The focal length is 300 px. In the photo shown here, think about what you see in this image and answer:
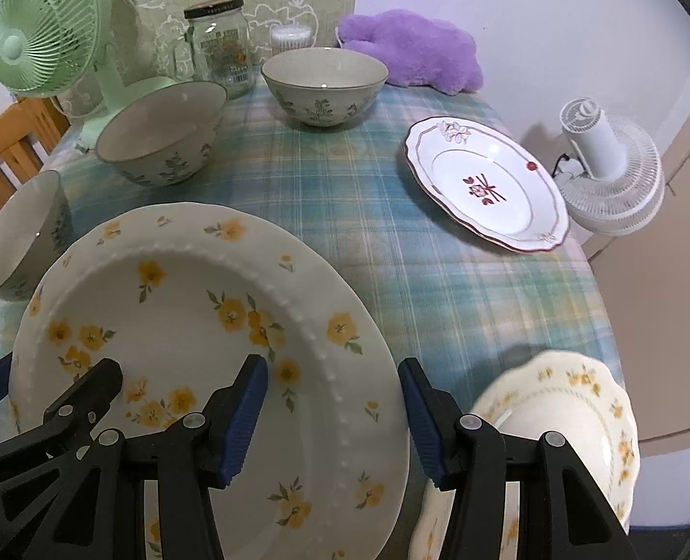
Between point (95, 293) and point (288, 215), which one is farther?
point (288, 215)

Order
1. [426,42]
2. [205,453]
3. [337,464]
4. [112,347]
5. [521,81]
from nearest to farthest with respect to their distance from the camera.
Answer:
[205,453] → [337,464] → [112,347] → [426,42] → [521,81]

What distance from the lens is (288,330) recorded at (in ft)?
0.373

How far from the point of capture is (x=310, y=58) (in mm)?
271

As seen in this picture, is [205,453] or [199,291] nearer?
[205,453]

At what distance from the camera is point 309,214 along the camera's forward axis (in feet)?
0.774

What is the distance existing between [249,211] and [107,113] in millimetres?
324

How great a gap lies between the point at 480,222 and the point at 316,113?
18.0 cm

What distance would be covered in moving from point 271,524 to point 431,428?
9.1 cm

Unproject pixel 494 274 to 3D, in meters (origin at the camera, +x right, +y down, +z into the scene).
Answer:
(0.124, -0.005, 0.226)

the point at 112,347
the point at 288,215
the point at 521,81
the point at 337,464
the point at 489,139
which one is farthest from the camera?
the point at 521,81

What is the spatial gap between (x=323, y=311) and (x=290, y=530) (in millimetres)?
97

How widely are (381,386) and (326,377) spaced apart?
2.0 cm

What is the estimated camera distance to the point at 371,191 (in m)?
0.254

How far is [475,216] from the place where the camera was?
0.246 meters

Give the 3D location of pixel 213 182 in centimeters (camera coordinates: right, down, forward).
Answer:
(-12.0, -9.0, 24.5)

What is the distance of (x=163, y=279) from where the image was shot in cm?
11.9

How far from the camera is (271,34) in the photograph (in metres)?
0.299

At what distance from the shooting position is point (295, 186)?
0.818ft

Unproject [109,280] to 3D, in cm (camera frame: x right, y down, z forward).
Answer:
(-11.0, 0.0, 10.9)

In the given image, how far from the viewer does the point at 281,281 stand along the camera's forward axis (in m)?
0.114

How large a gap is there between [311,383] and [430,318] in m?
0.118

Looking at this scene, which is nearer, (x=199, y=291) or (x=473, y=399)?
(x=199, y=291)
